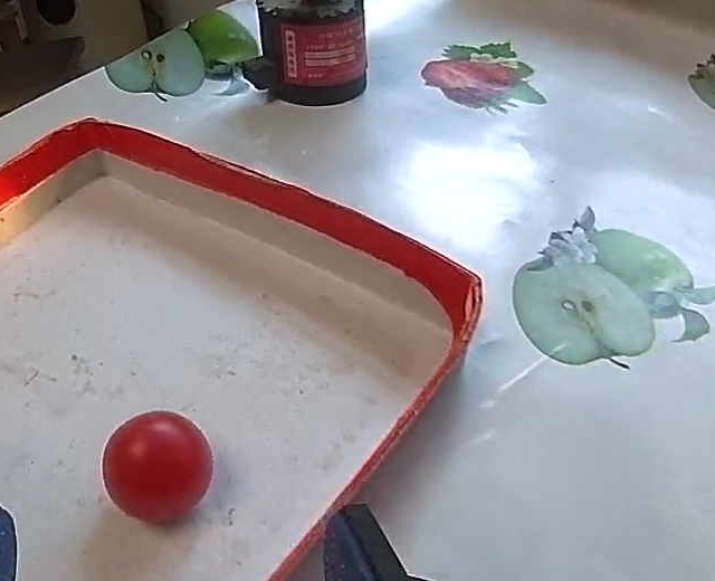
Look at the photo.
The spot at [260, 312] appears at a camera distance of 25.2 centimeters.
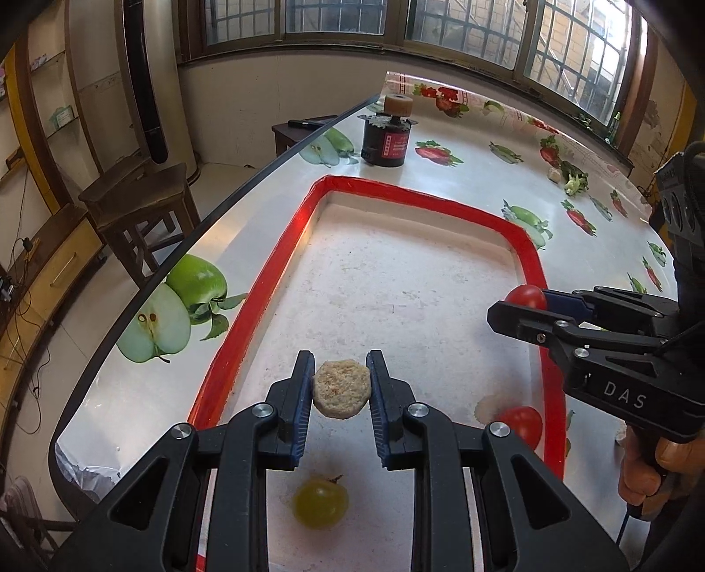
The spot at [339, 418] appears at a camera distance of 9.5 centimeters.
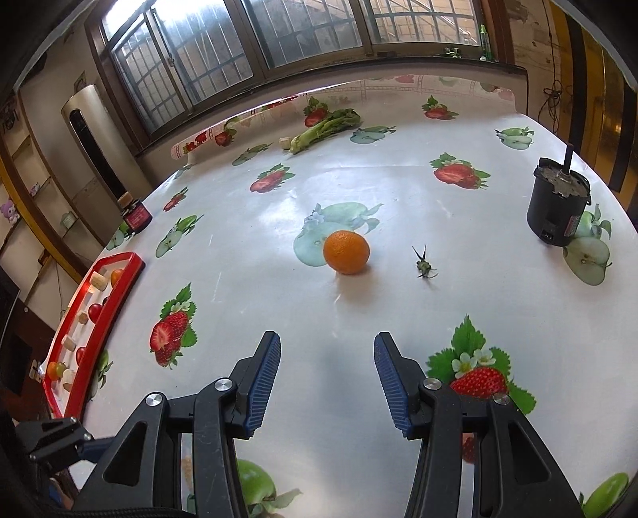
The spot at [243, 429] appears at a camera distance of 6.3 centimeters.
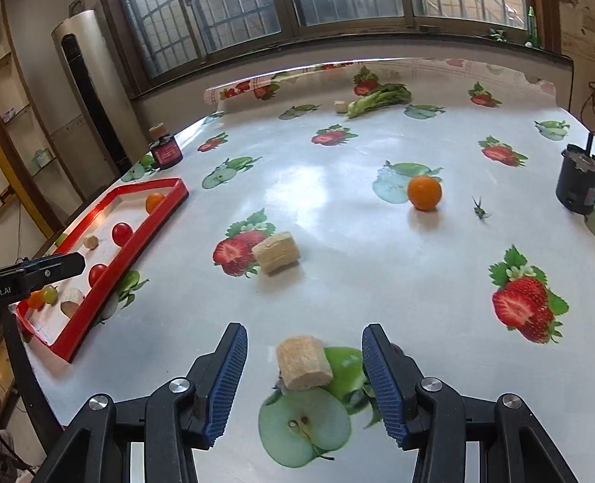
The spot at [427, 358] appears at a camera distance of 16.6 centimeters.
